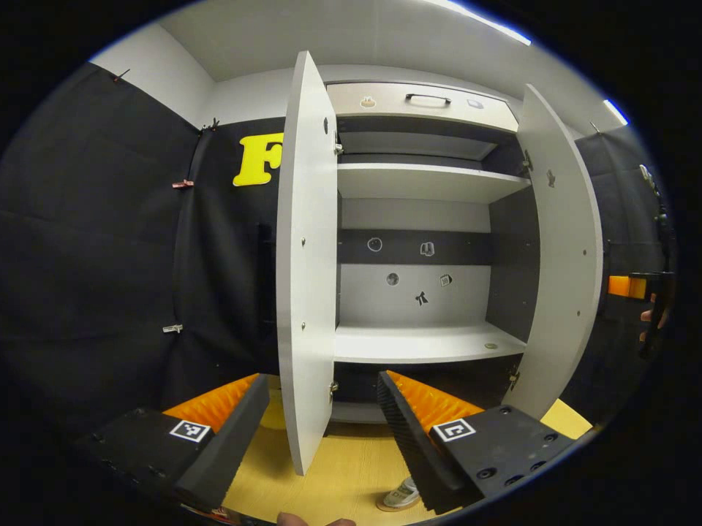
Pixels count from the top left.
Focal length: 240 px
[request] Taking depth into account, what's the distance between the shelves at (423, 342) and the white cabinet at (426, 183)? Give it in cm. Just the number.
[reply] 47.6
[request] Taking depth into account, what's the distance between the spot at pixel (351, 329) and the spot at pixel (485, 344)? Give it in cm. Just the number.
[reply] 40.4
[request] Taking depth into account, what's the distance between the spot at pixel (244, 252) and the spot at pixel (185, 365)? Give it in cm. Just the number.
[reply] 71.7
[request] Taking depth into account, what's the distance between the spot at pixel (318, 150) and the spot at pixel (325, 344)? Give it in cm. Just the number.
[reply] 35.2
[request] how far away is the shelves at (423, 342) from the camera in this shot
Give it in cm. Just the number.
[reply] 56.9
